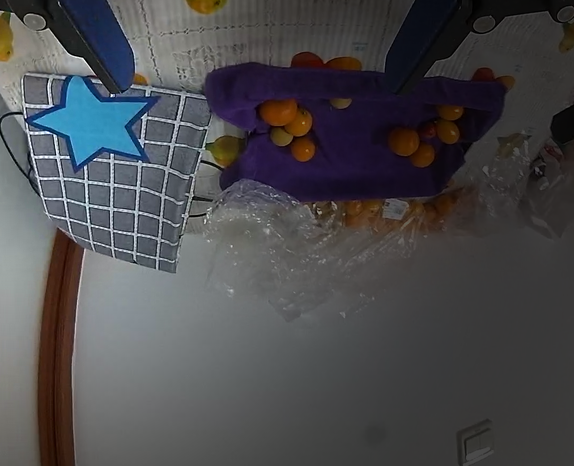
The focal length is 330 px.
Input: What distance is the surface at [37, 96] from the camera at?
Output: 10.5 inches.
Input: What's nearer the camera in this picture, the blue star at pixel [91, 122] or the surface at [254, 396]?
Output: The blue star at pixel [91, 122].
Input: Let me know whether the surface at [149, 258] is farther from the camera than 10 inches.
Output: Yes.
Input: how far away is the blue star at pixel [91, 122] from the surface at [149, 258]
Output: 10.2 inches.
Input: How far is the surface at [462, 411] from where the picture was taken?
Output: 21.1 inches.
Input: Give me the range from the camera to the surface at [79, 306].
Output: 22.8 inches.
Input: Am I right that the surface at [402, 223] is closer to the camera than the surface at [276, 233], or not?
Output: No.
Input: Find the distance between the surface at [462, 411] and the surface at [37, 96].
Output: 34.6 inches.
